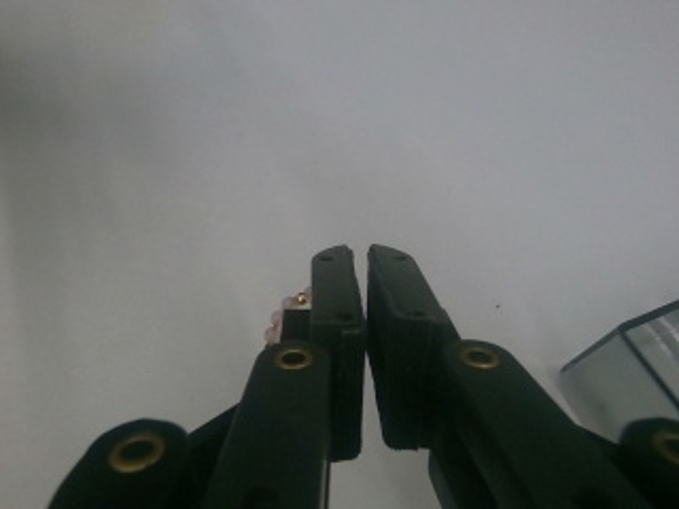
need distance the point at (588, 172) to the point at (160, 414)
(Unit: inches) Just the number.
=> 8.2
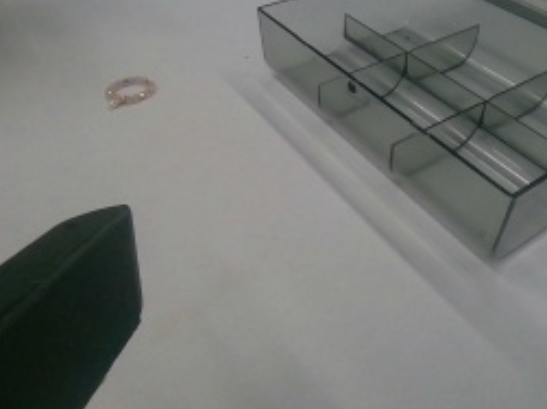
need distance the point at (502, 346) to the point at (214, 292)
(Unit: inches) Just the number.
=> 4.4
